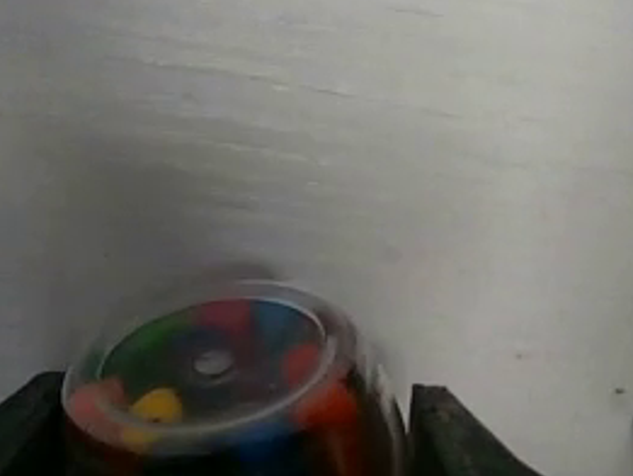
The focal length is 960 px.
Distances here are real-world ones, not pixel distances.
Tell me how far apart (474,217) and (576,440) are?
0.054m

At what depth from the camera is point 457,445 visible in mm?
111

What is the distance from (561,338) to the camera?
17.4 cm

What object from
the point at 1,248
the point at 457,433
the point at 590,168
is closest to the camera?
the point at 457,433

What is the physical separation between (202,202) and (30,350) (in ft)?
0.117

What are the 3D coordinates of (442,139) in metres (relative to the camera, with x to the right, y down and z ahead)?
(0.020, -0.015, 0.154)

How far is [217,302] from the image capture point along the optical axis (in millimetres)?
139

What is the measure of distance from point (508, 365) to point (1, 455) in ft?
0.319

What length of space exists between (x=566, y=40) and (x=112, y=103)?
0.235 feet

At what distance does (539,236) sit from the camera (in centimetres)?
16.5

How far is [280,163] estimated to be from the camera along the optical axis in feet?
0.485

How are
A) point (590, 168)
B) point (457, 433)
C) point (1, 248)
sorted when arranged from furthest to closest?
point (590, 168)
point (1, 248)
point (457, 433)

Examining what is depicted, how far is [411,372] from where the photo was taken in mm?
168

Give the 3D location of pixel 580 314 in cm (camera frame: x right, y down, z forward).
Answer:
(4.8, 1.4, 17.3)

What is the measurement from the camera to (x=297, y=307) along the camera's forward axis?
0.454ft

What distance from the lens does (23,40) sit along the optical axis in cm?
13.1

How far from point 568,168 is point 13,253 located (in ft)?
0.299

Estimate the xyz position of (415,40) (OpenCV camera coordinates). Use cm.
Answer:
(1.5, -3.0, 14.7)

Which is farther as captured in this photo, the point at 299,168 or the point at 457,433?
the point at 299,168

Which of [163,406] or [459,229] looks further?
[459,229]

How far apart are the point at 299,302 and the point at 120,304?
0.098ft

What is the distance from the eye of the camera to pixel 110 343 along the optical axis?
5.34 inches
